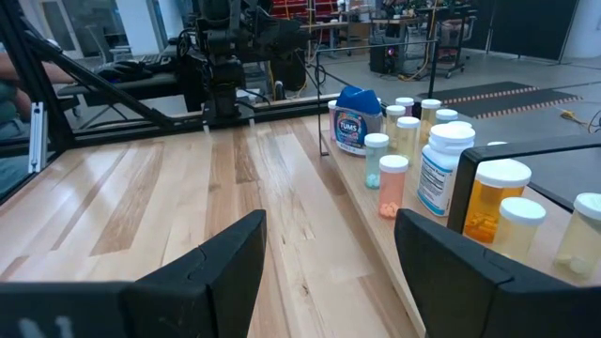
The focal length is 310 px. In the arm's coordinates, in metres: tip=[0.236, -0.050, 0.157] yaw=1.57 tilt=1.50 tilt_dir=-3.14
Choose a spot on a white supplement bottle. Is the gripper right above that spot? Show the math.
White supplement bottle: pixel (452, 137)
Going straight down, the gripper lands: below the image
Error right in the image ≈ 0.119 m
Error up in the image ≈ 0.170 m
Image right, in the arm's axes = (cos(yaw), sin(yaw)) = (cos(1.57), sin(1.57)) = (0.001, 1.000)
Image up, in the arm's axes = (-sin(yaw), cos(yaw)) = (-1.000, 0.001)
Move = error right · image right + error up · image up = 0.119 · (0.001, 1.000) + 0.170 · (-1.000, 0.001) = (-0.170, 0.119) m
Goal = tip + move = (0.236, -0.050) + (-0.170, 0.119) = (0.066, 0.069) m
Distance to move = √((-0.170)² + 0.119²) = 0.208 m
Lined up (within 0.02 m)? 0.208 ≥ 0.02, so no
